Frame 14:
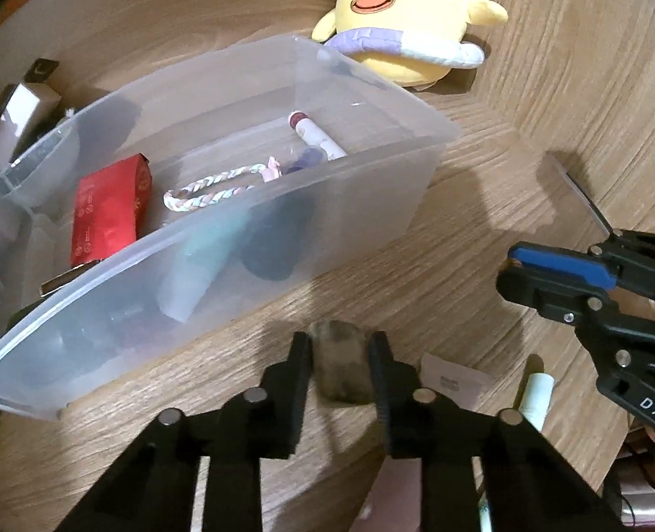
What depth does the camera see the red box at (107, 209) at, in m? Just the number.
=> 0.136
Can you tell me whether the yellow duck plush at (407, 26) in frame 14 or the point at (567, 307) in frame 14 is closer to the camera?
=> point at (567, 307) in frame 14
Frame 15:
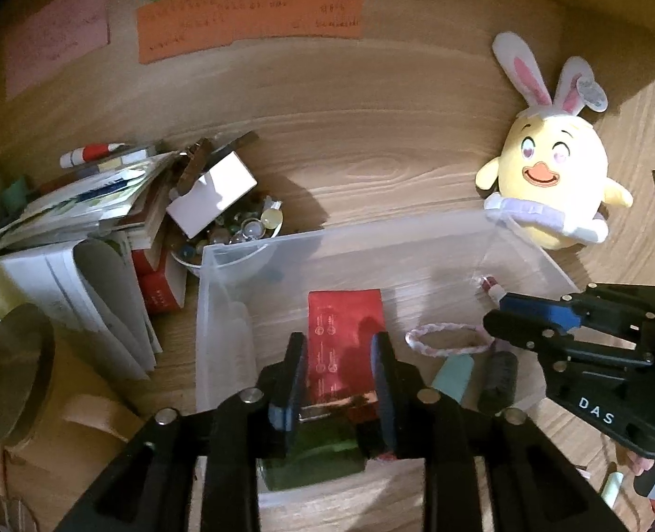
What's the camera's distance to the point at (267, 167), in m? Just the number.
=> 0.281
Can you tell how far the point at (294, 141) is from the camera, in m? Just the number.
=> 0.271
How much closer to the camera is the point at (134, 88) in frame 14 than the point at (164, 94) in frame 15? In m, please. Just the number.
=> 0.067
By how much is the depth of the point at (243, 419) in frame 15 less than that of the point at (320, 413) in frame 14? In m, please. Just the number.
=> 0.047
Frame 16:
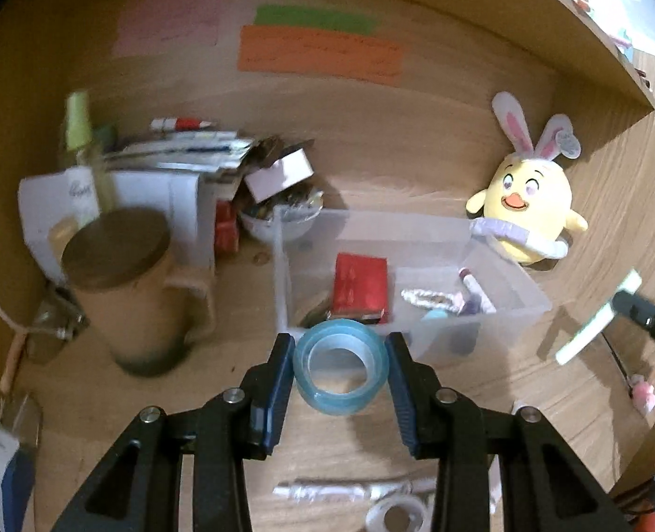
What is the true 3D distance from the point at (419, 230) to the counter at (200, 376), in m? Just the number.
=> 0.280
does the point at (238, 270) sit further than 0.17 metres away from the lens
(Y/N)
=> Y
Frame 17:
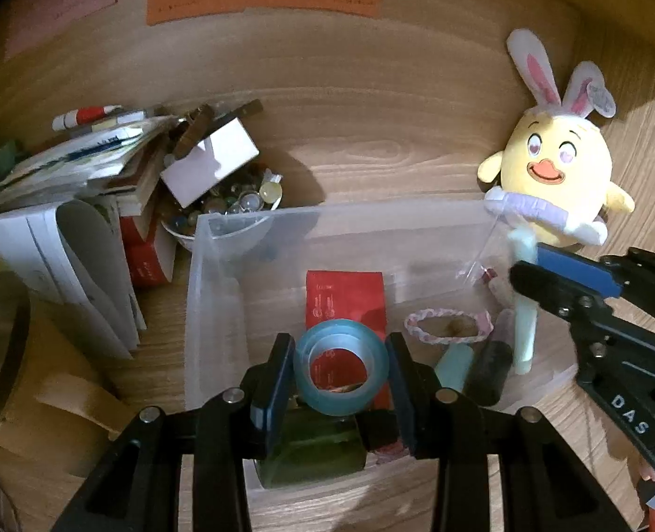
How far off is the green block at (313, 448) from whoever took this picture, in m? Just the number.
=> 0.113
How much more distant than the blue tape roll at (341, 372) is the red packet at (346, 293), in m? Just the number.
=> 0.031
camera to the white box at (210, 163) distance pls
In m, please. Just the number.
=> 0.188
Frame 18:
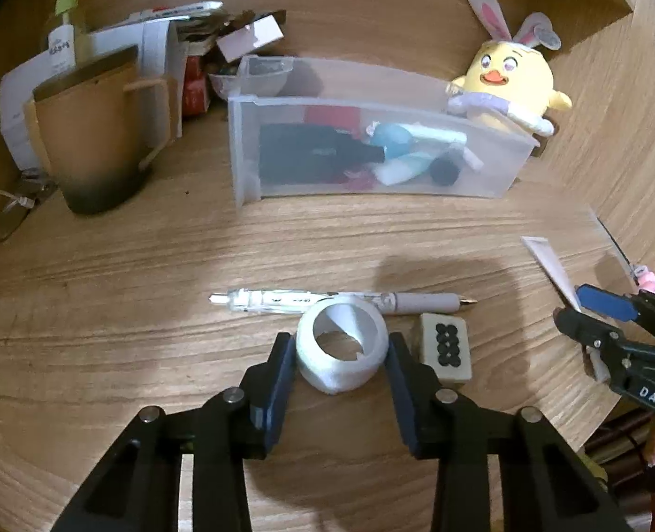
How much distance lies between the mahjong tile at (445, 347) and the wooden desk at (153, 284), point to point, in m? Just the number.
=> 0.156
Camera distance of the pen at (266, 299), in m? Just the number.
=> 0.135
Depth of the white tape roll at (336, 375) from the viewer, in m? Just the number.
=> 0.101
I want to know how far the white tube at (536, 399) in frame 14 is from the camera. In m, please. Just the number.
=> 0.101
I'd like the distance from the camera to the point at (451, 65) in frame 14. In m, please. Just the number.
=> 0.185
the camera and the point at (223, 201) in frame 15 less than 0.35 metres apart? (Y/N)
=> Y
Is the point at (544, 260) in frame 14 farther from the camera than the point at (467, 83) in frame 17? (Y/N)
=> N
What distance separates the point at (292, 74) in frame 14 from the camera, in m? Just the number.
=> 0.192
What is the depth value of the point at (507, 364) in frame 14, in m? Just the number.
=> 0.124
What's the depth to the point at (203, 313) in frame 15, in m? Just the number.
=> 0.147
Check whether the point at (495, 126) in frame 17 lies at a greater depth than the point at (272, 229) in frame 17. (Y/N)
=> Y
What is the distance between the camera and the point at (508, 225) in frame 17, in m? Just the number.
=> 0.225
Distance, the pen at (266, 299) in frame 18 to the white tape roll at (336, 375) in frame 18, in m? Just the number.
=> 0.053
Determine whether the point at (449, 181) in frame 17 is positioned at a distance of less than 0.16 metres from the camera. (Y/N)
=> N
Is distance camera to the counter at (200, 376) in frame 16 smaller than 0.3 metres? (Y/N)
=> Y
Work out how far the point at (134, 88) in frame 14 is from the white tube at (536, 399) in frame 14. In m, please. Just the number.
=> 0.294
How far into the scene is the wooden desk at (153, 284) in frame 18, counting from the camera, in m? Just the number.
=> 0.142
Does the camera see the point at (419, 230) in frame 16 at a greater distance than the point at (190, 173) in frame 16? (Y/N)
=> Y
